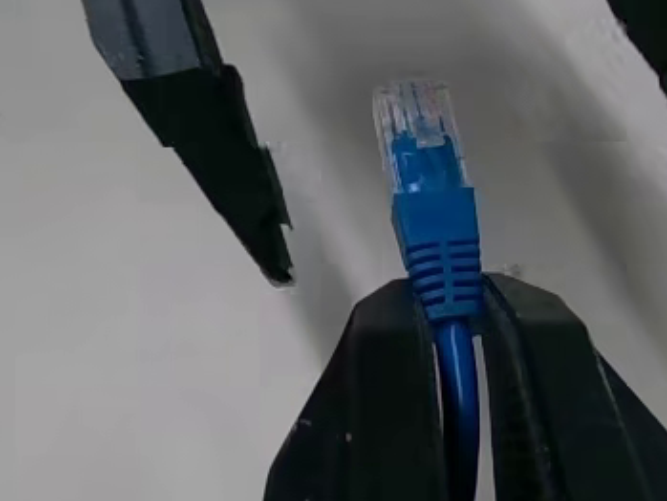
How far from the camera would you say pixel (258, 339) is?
6.9 in.
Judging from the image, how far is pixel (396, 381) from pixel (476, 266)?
1.1 in.
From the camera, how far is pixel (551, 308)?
3.2 in.
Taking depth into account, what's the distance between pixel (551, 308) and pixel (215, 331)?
4.3 in.
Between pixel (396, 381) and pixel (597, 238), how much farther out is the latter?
4.6 in.
